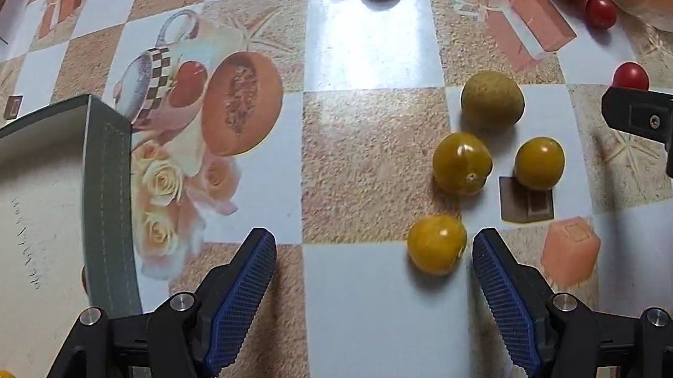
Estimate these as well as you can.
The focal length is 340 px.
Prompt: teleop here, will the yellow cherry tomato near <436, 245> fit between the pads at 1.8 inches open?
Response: yes

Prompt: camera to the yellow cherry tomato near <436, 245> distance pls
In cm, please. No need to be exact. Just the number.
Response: 11

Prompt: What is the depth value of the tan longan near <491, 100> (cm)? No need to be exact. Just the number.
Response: 13

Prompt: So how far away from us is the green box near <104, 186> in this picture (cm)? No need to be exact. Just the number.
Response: 12

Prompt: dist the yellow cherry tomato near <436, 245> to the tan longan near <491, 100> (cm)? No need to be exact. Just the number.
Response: 6

